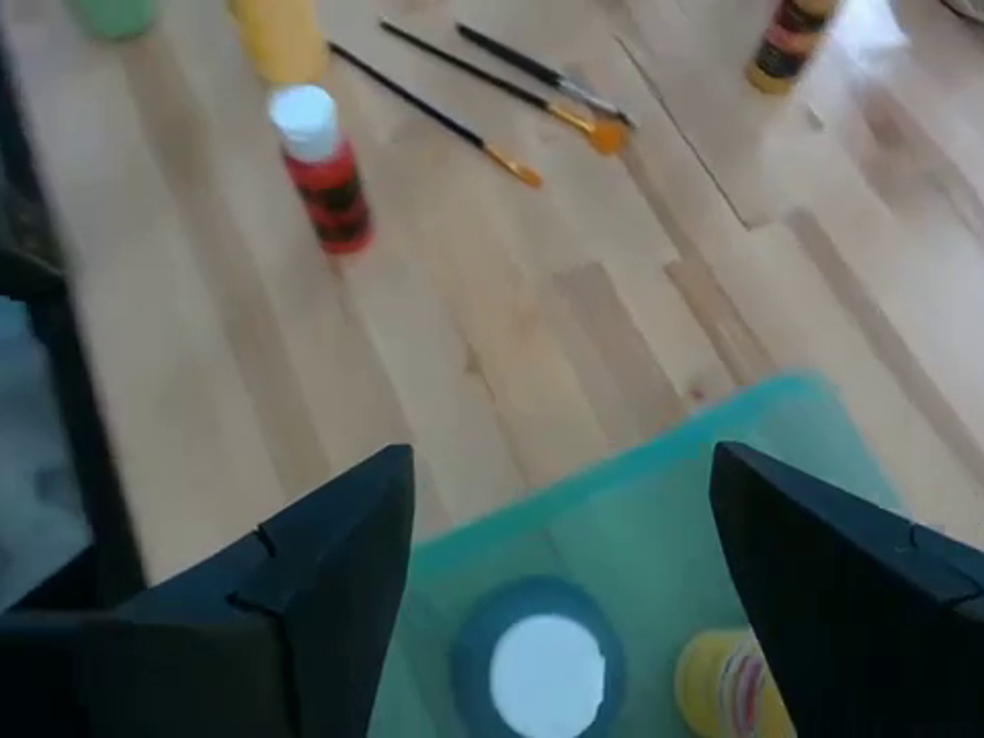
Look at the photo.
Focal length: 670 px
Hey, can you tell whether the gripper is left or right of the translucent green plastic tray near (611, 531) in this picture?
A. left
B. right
A.
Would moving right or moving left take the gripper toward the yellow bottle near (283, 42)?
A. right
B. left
B.
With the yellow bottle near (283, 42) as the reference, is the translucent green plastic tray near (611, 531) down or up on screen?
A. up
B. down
B.
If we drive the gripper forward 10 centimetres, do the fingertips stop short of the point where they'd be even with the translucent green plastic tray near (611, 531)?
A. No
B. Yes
B.
